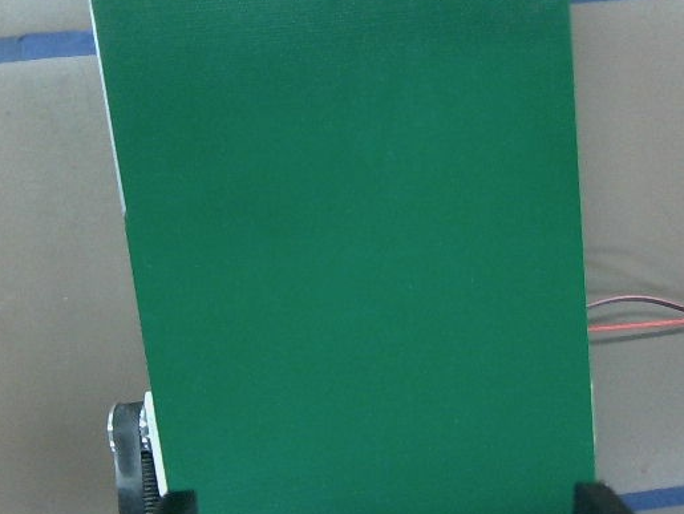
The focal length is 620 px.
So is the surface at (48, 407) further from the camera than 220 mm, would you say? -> Yep
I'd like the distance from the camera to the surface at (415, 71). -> 19.9 cm
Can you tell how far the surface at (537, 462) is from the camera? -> 21.6 cm
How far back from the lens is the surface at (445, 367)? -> 21.0 cm
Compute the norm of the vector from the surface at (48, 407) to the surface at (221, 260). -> 13.8 cm
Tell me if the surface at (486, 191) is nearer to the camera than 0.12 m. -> Nope
